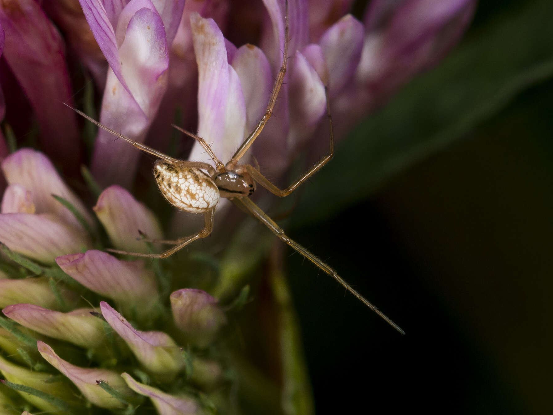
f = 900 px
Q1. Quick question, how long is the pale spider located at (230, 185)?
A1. 0.6 in

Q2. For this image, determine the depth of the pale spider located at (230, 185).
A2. 1.4 in

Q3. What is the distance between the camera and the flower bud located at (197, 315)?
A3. 1.3 in

